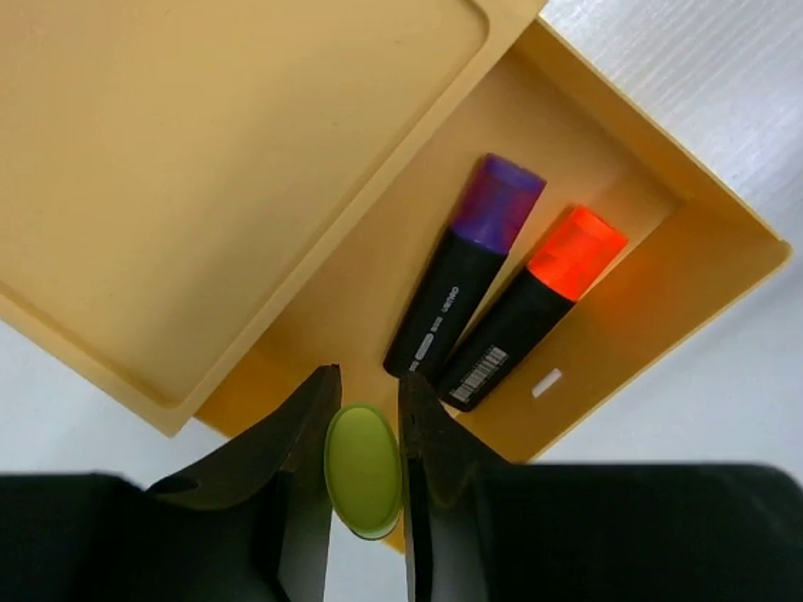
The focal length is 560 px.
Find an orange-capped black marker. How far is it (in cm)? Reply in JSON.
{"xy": [565, 267], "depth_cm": 22.1}
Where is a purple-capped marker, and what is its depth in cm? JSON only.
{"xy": [502, 193], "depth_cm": 21.0}
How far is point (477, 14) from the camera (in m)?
0.14
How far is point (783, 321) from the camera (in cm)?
24.1
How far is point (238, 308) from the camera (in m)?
0.18
